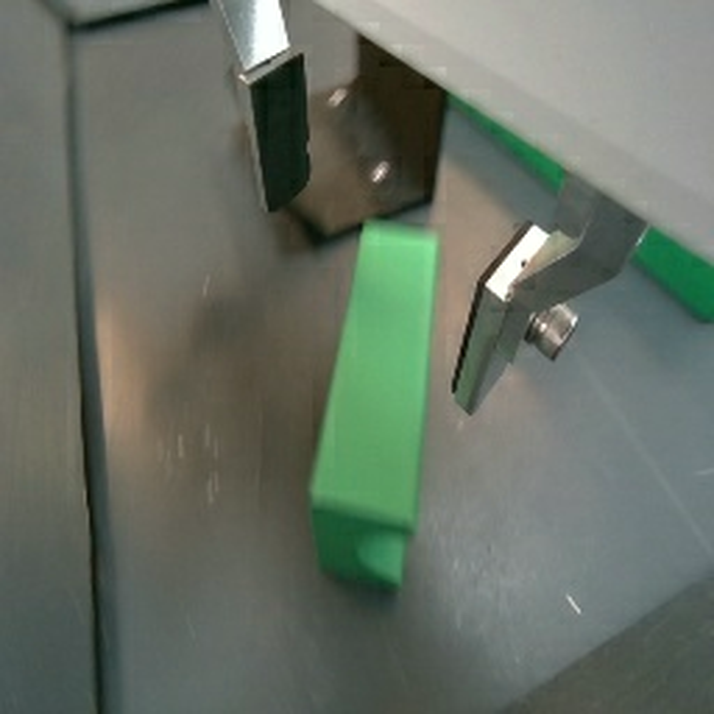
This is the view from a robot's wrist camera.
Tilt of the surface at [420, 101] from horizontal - 89°
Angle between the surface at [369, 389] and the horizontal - 0°
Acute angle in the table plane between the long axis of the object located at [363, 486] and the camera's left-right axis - 79°
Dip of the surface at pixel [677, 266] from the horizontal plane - 89°
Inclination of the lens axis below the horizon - 54°
